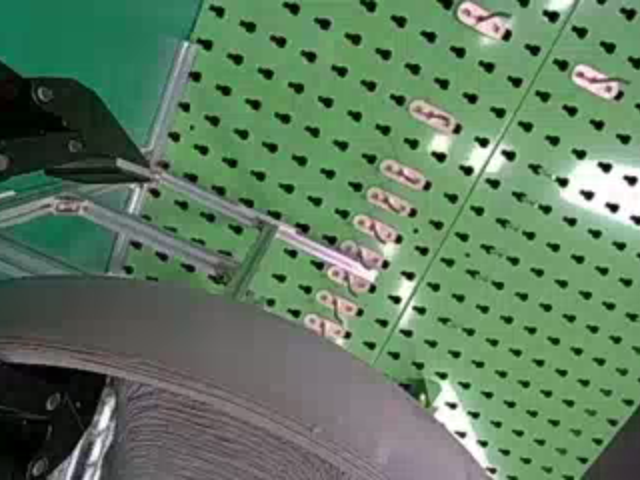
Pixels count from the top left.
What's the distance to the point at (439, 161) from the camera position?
68.5 cm

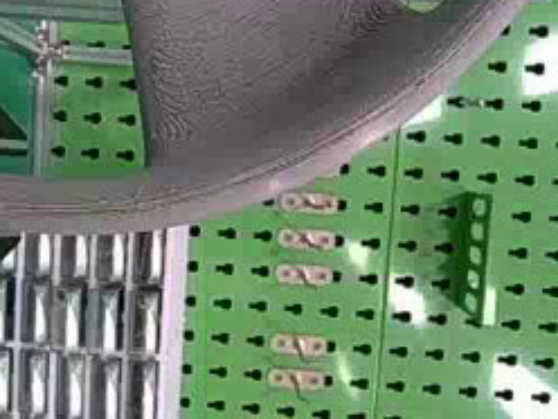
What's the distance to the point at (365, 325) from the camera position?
69.4 cm

